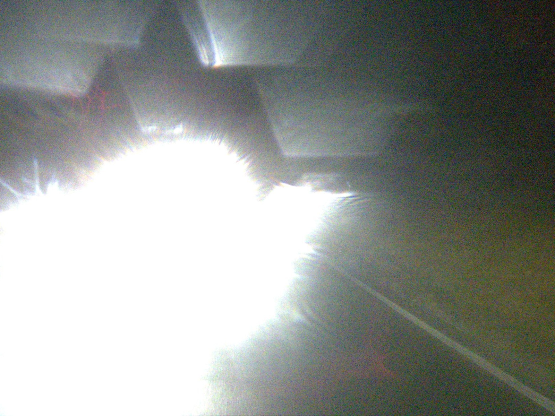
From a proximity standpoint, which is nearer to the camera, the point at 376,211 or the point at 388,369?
the point at 388,369

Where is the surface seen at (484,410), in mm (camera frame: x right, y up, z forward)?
(1516, -1475, 8715)

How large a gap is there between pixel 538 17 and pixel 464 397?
41.5 ft

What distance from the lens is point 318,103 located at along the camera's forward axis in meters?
68.7

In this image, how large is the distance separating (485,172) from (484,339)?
22457mm

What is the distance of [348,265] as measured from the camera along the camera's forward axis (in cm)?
2635

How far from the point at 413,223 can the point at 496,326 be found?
23.0 meters

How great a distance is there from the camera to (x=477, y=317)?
14.5 m

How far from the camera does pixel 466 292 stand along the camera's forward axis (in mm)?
18292

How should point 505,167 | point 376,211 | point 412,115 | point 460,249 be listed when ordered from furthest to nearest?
point 376,211 → point 412,115 → point 505,167 → point 460,249

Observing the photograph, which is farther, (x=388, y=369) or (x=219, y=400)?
(x=388, y=369)

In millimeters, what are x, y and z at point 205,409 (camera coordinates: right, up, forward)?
(-521, -1461, 8662)

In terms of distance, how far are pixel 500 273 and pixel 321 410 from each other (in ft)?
38.5

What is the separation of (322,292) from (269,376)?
8.55 meters

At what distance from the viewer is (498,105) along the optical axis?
1291 inches

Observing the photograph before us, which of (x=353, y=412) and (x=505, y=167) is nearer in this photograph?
(x=353, y=412)

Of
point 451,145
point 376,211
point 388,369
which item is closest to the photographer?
point 388,369

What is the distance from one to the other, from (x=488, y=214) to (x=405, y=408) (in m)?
19.8

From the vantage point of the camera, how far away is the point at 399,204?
45056 millimetres

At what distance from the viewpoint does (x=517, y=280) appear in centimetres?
1829

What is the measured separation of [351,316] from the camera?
15.4 metres

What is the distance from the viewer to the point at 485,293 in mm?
17971

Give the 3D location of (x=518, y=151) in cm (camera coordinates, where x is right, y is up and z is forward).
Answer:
(636, 147, 3138)
